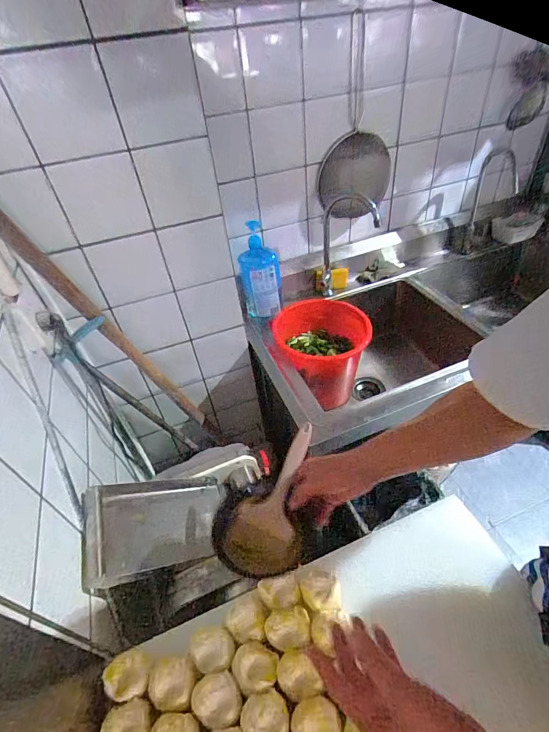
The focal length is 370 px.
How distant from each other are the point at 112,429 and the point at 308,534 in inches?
23.61

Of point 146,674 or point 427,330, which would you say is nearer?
point 146,674

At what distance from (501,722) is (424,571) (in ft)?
0.571

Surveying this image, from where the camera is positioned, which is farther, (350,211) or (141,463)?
(350,211)

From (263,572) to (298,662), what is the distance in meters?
0.113

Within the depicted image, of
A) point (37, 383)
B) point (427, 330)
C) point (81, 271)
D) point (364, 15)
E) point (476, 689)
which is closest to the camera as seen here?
point (476, 689)

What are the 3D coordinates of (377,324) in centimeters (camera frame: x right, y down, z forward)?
(38.2, -15.3, 136.3)

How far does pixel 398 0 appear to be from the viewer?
956 millimetres

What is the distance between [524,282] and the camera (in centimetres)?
145.5

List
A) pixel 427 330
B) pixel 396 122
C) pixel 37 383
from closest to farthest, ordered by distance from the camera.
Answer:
pixel 37 383
pixel 396 122
pixel 427 330

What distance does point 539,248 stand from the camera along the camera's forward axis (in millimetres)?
1406

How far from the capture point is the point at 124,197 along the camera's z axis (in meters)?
0.713

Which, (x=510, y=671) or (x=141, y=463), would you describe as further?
(x=141, y=463)

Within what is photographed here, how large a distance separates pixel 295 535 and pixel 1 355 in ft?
1.637

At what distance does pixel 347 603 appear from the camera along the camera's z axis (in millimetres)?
545

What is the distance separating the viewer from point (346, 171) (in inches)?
42.28

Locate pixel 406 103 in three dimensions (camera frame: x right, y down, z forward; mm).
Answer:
(384, -764, 1060)

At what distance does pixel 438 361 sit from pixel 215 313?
0.969 meters

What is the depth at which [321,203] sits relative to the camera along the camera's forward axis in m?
1.092

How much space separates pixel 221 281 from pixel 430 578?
2.415ft

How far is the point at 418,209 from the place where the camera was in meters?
1.291

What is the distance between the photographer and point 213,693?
1.523ft

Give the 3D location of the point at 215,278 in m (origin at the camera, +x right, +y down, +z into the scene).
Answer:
(-0.143, -0.214, 0.903)
